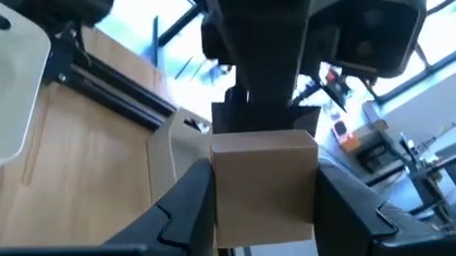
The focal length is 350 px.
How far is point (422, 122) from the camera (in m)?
4.764
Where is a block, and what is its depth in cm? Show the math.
Position in the image: (263, 161)
Edge pixels: (263, 132), (269, 243)
Size in the image = √((269 - 263)² + (243 - 132)²) = 111 px
Actual size ≈ 3.4 cm
Distance = focal length × actual size / size in the image = 350 × 3.4 / 111 = 10.7 cm
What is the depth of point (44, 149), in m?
0.425
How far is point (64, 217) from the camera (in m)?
0.397
